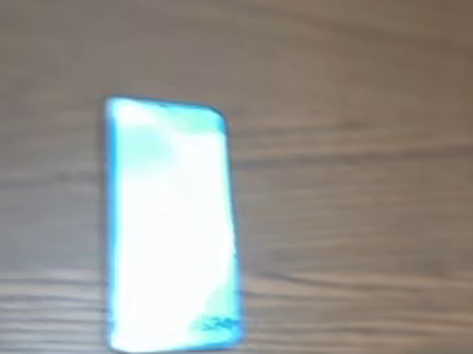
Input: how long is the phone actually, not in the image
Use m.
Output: 0.157 meters
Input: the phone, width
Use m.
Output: 0.078 meters
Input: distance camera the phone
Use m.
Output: 0.373 meters
